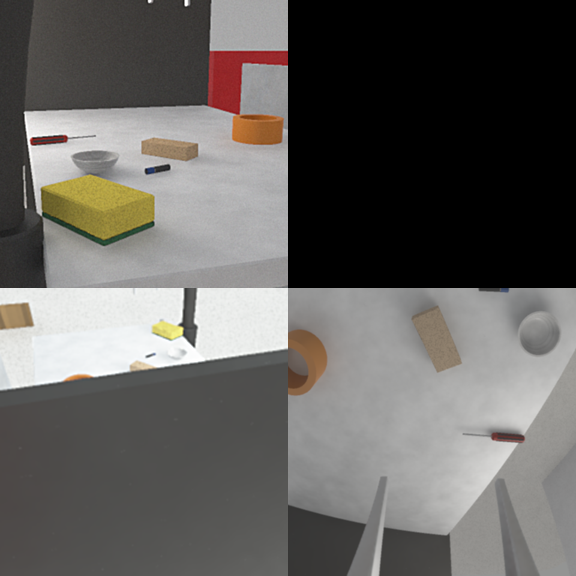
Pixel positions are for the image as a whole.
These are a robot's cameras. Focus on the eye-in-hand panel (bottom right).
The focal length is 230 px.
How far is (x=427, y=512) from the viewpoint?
674mm

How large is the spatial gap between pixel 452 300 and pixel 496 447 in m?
0.321

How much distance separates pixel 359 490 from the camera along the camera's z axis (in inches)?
23.65

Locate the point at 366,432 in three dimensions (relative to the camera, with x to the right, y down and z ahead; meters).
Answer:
(-0.136, 0.001, 0.462)

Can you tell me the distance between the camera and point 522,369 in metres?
0.370

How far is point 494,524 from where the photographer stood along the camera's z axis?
8.187 ft

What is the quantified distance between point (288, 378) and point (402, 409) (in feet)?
0.731

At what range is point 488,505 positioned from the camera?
219.9 centimetres

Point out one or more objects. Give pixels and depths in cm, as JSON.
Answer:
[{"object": "screwdriver", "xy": [503, 437], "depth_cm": 45.3}, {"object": "battery", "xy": [494, 290], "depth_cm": 27.6}, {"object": "box", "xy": [437, 339], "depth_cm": 31.5}, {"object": "bowl", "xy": [539, 334], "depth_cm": 32.2}]

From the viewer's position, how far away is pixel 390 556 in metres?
0.675

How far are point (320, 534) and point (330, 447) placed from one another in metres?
0.372

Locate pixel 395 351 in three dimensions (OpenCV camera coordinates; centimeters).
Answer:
(-5.8, -12.9, 35.1)

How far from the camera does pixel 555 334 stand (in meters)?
0.308

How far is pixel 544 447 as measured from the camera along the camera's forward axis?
166.9 centimetres
